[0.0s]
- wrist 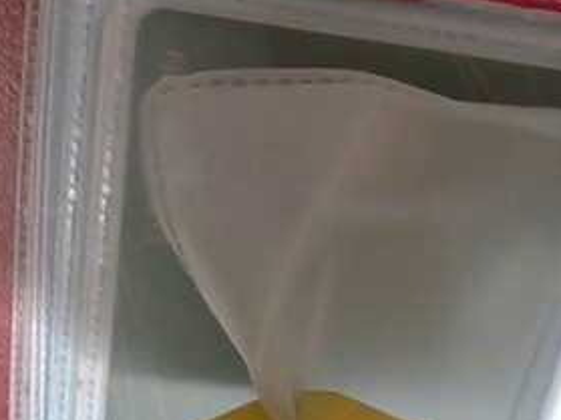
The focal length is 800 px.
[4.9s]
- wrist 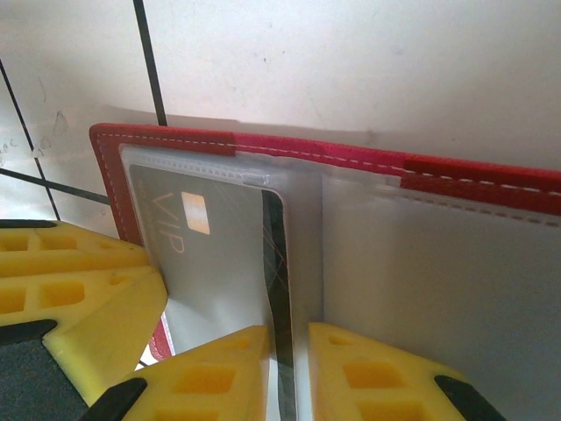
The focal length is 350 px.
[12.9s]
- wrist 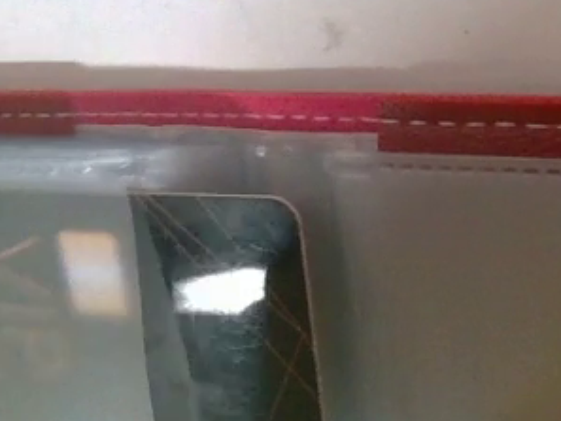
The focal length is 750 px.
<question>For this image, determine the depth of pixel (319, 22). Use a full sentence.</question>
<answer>In this image, the depth of pixel (319, 22) is roughly 83 millimetres.</answer>
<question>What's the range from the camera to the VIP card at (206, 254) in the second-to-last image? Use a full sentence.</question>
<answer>In camera coordinates, the VIP card at (206, 254) in the second-to-last image has a depth of 100 millimetres.</answer>
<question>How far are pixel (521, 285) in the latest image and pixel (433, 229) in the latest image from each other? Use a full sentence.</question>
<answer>Pixel (433, 229) in the latest image lies at a distance from pixel (521, 285) in the latest image of about 12 millimetres.</answer>
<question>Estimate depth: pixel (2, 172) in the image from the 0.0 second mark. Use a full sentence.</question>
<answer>From the look of it, pixel (2, 172) in the image from the 0.0 second mark is 102 millimetres from the camera.</answer>
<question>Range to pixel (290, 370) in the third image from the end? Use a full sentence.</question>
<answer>The camera is separated from pixel (290, 370) in the third image from the end by 98 millimetres.</answer>
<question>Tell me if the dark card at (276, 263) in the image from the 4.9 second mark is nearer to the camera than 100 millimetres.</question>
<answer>Yes.</answer>
